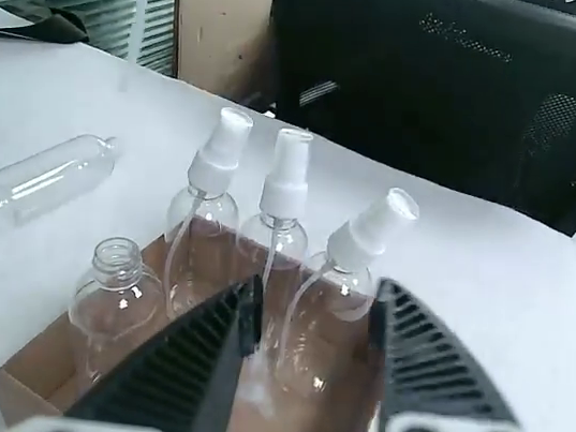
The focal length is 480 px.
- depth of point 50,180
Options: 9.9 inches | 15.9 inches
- 15.9 inches
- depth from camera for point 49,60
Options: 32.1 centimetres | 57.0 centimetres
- 57.0 centimetres
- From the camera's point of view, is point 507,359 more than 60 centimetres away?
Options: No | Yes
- No
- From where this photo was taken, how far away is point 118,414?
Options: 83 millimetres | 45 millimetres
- 83 millimetres
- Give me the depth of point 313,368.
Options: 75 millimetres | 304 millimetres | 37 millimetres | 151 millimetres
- 304 millimetres
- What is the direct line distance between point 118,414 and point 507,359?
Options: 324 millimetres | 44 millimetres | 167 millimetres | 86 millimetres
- 324 millimetres
